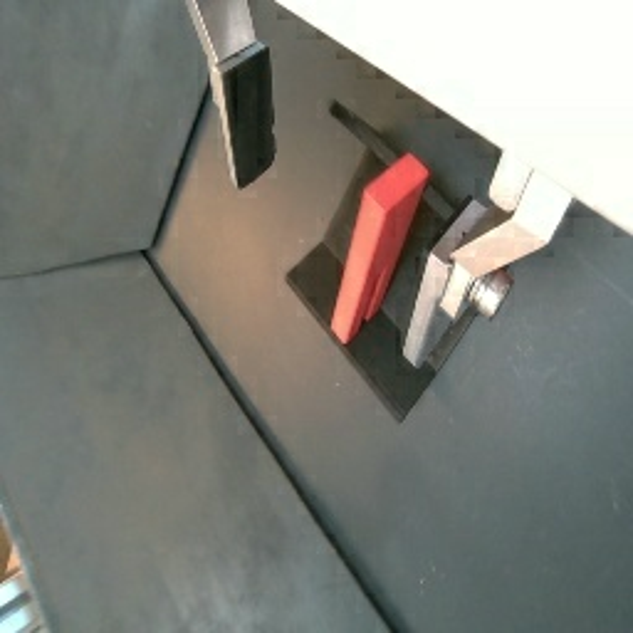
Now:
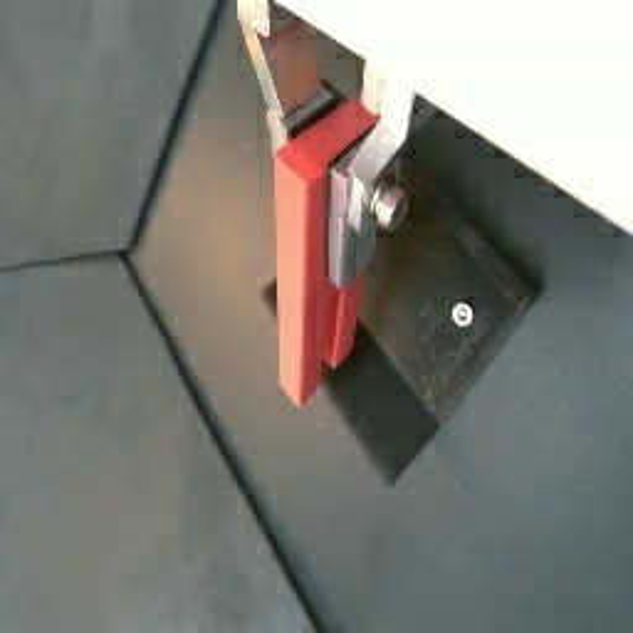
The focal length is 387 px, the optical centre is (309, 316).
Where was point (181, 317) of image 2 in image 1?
[205, 304]
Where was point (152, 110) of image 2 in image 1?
[171, 121]
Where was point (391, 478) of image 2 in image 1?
[401, 416]
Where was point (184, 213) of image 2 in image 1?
[203, 212]
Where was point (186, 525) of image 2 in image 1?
[223, 480]
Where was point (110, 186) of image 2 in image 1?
[133, 191]
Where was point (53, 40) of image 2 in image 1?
[83, 65]
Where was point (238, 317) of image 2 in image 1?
[259, 300]
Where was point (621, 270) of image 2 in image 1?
[570, 239]
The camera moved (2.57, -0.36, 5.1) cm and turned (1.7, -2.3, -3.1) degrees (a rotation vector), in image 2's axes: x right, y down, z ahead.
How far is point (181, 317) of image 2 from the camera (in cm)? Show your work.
Same point in image 1: (205, 304)
Lens distortion: small
Corrected for the turn = (205, 304) rotated by (-1.7, 2.3, 3.1) degrees = (222, 310)
Shift in x = 222 - 181 = 41 px
Pixels from centre = 222 - 309 = -87 px
Depth = (focal length · move right - pixels from centre · move ahead) / shift = (387 · 2.57 - (-87) · 5.1) / 41 = (994.59 - (-443.7)) / 41 = 1438.29 / 41 = 35.1 cm
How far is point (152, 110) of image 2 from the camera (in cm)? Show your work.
Same point in image 1: (171, 121)
Lens distortion: small, but non-square pixels can throw off triangulation
Estimated depth ≈ 33.5 cm
